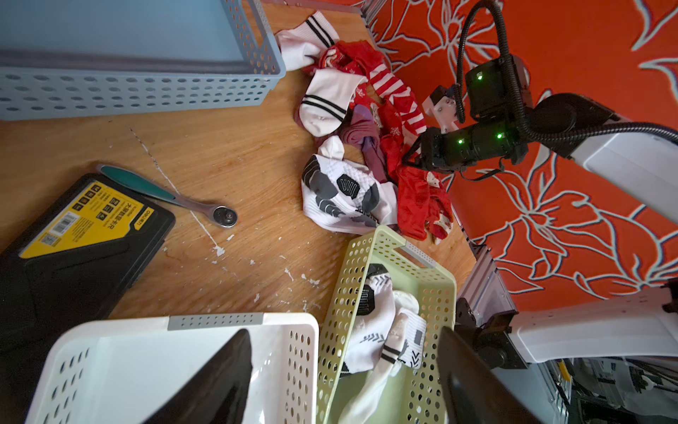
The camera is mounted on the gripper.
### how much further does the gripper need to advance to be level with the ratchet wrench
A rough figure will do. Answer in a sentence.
In the gripper's forward direction, the gap from the tips to the ratchet wrench measures 195 mm.

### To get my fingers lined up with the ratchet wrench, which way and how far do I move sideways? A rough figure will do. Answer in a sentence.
The off-center distance of the ratchet wrench from the gripper centerline is 205 mm to the left.

